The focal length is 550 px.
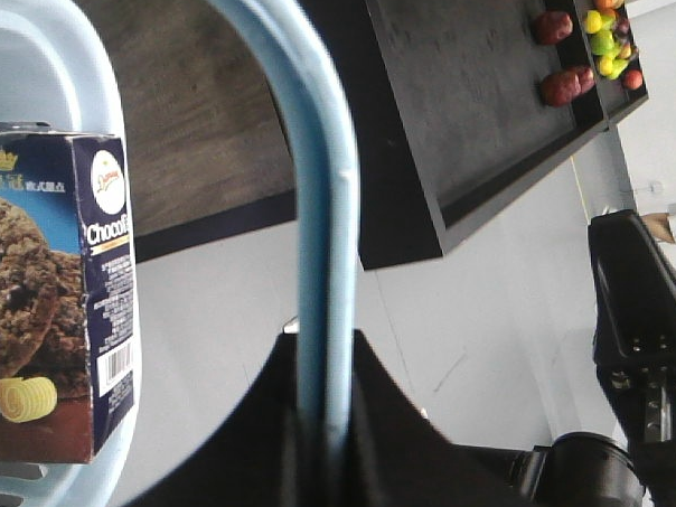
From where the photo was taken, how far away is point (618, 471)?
37.4cm

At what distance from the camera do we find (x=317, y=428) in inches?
3.44

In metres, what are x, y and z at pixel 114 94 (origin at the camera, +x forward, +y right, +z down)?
(0.240, -0.099, -0.070)

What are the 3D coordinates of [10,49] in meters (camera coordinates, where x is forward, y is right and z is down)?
(0.223, -0.136, -0.085)

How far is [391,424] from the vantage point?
8.6 cm

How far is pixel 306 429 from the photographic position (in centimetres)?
9.3

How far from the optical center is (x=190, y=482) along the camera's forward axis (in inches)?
2.69

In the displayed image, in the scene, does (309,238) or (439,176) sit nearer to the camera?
(309,238)

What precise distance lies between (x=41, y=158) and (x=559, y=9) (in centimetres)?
165.5

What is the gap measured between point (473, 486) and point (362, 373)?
0.04 metres

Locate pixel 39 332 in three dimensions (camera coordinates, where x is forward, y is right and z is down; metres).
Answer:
(0.214, -0.116, 0.031)

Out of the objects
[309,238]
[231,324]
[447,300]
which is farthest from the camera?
[447,300]

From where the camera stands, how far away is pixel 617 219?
0.28 m

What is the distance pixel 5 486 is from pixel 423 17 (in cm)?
76.1

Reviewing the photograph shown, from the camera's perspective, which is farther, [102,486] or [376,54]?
[376,54]

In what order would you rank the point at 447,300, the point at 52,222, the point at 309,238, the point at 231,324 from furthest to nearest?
the point at 447,300 > the point at 231,324 > the point at 52,222 > the point at 309,238

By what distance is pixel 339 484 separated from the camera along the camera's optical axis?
9.7 cm

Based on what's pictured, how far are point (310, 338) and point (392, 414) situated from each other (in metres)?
0.02

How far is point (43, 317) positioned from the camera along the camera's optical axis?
213mm

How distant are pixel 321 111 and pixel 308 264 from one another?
0.95 inches

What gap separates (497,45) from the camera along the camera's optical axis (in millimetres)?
1023

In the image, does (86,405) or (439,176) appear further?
(439,176)

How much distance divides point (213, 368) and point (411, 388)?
79.6 cm
